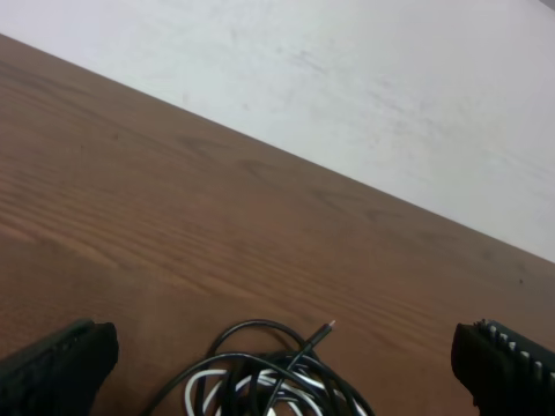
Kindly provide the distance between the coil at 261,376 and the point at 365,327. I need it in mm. 146 mm.
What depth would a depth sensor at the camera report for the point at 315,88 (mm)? 566 mm.
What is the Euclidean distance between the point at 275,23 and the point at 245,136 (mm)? 170 mm.
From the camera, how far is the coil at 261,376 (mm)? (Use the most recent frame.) 254 mm.
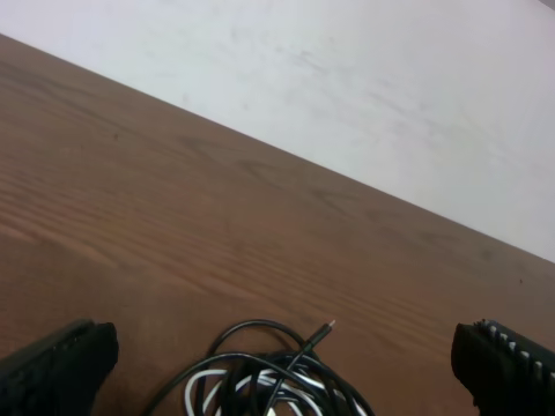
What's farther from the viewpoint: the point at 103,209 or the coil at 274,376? The point at 103,209.
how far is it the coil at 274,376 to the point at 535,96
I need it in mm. 595 mm.
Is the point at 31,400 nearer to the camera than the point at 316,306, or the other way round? The point at 31,400.
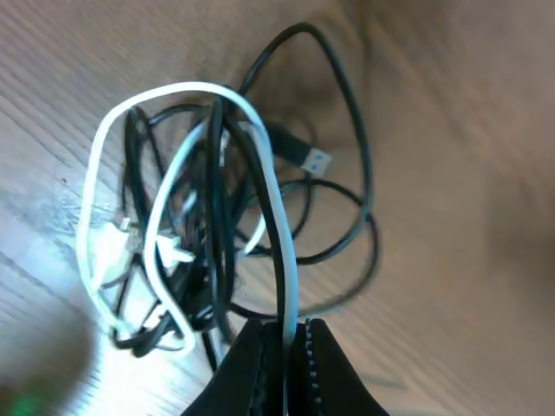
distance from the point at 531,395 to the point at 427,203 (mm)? 226 mm.
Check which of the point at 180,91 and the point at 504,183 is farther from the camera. The point at 504,183.
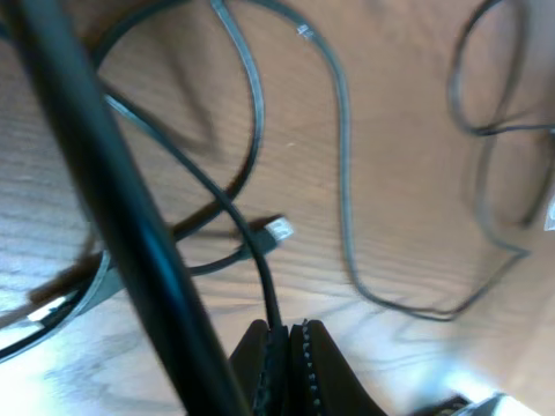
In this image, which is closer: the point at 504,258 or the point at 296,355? The point at 296,355.
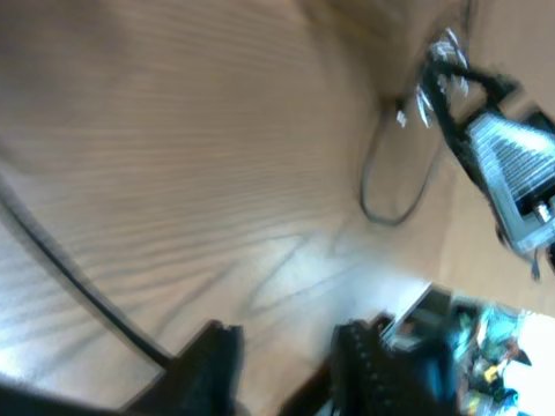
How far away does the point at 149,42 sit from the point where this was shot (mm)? 193 mm.
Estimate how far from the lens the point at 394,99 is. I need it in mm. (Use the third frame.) 266 mm.
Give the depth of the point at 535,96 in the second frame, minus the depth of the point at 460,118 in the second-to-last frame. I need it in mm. 267 mm.
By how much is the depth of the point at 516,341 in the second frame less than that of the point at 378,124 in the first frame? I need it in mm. 519 mm.
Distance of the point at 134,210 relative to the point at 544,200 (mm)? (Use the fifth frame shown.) 224 mm.
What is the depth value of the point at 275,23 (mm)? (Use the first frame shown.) 521 mm.
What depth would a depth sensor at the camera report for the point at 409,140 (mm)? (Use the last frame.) 557 mm.
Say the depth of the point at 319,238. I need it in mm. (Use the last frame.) 391 mm.
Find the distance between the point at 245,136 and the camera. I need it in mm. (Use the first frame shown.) 599 mm.
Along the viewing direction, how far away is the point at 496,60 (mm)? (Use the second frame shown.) 549 mm.
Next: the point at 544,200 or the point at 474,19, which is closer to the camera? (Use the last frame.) The point at 544,200.
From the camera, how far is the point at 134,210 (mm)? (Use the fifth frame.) 208 mm.
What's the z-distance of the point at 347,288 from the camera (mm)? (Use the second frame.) 400 mm.
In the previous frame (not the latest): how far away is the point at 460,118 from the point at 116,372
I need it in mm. 307 mm.
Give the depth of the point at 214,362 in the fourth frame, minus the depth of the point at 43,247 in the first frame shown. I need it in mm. -236 mm.
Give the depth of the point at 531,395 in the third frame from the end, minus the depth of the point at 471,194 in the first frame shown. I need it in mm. -320 mm.
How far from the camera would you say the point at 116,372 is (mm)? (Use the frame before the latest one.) 188 mm.
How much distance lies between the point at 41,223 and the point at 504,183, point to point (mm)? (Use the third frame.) 340 mm.
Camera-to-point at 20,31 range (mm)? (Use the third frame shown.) 222 mm.
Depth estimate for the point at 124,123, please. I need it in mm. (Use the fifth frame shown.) 192 mm.
